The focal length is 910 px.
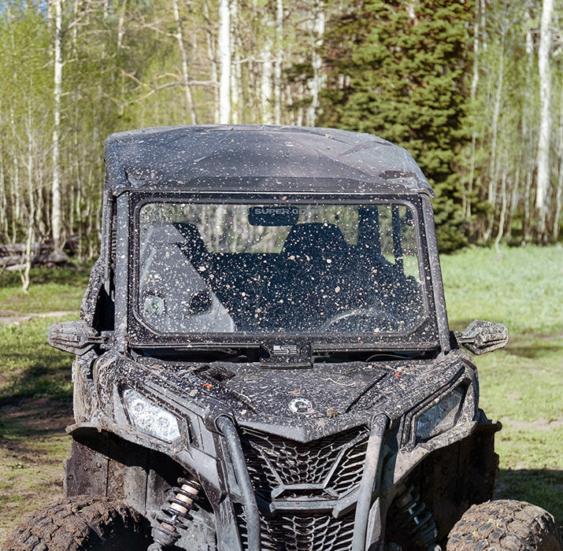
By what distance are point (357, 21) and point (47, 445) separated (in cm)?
2722

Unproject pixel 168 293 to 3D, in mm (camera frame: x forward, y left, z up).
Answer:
(4293, 537, -88)

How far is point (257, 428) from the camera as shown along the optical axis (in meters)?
3.37

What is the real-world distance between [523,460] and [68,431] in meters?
4.97

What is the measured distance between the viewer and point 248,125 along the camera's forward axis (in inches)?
219

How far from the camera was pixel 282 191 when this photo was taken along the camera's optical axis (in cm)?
441

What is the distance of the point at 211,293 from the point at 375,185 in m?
0.99

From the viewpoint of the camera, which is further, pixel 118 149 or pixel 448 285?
pixel 448 285

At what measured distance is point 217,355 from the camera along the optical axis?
411 centimetres

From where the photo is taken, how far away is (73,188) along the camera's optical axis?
26953mm

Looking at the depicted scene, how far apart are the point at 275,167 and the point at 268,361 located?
107 cm

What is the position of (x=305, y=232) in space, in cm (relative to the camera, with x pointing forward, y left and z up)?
(451, -12, 21)

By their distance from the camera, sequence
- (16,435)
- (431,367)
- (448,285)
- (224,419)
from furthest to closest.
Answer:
(448,285) → (16,435) → (431,367) → (224,419)

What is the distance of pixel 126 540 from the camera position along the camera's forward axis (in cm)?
364

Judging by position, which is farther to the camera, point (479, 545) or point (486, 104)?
point (486, 104)

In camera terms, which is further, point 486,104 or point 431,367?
point 486,104

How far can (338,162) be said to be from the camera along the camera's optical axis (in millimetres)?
4688

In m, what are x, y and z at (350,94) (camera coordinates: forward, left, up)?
(32.47, -2.48, 6.50)

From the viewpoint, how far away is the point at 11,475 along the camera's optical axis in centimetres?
689

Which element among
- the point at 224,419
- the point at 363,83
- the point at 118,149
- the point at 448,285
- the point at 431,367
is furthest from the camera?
the point at 363,83

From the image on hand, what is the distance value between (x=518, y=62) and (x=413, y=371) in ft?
114

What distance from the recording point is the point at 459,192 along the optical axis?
32219 millimetres

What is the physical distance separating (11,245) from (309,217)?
753 inches
